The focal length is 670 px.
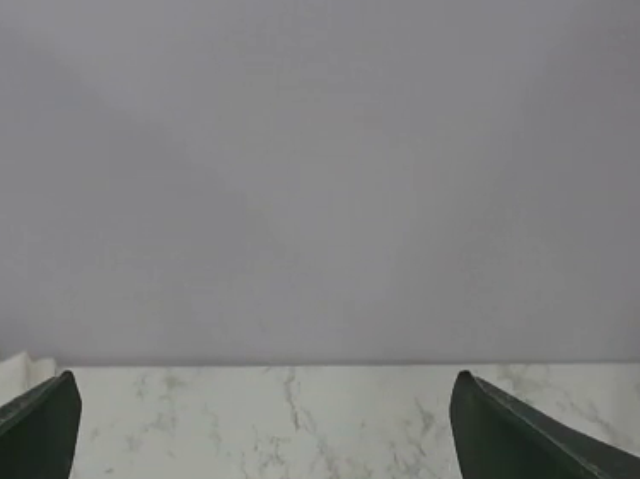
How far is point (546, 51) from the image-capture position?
0.558 metres

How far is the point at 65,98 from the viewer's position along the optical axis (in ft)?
2.186

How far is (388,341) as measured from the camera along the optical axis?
2.571 ft

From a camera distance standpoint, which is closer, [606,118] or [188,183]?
[606,118]

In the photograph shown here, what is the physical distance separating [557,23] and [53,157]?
50.6 centimetres

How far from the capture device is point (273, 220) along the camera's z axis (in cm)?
71.1

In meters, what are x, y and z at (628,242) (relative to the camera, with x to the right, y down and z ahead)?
(0.288, 0.004, 0.646)

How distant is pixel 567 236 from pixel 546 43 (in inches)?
7.49

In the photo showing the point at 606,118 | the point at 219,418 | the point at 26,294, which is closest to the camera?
the point at 606,118

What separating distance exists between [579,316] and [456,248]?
0.152 meters

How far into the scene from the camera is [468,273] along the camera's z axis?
0.702m

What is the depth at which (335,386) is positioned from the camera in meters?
0.789

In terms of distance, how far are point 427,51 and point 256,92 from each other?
156 millimetres

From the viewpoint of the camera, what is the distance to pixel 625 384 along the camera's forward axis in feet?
2.323

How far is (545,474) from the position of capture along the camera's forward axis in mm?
100

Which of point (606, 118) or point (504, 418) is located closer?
point (504, 418)

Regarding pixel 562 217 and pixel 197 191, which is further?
pixel 197 191

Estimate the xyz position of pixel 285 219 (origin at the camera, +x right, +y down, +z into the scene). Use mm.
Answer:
(-37, -21, 706)

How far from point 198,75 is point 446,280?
0.325 metres

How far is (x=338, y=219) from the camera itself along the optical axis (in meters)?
0.693

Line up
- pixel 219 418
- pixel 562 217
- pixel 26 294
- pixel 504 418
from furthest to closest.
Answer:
pixel 26 294 > pixel 219 418 > pixel 562 217 > pixel 504 418

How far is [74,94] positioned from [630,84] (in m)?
0.502

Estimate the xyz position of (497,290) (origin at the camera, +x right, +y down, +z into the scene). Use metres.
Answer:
(0.184, 0.055, 0.710)
